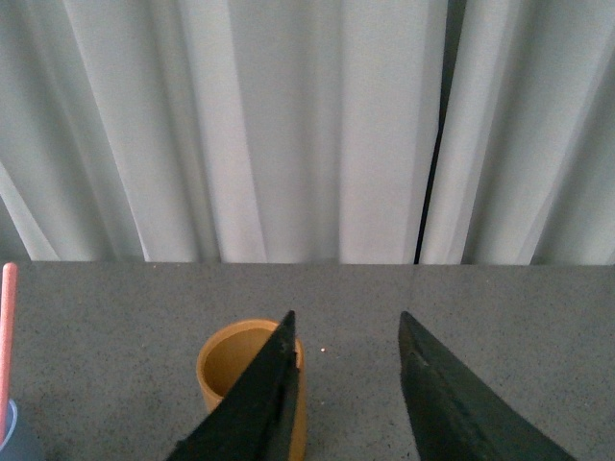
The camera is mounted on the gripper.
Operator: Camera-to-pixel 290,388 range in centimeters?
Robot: 8.6 cm
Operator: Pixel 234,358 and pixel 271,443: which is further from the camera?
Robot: pixel 234,358
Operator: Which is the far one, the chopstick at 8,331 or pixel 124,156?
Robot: pixel 124,156
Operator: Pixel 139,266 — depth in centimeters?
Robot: 60.4 cm
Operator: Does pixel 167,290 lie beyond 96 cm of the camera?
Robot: no
